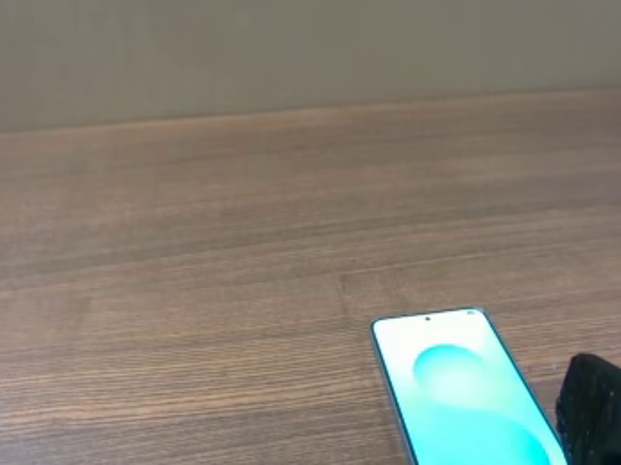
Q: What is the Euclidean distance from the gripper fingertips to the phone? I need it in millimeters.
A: 219
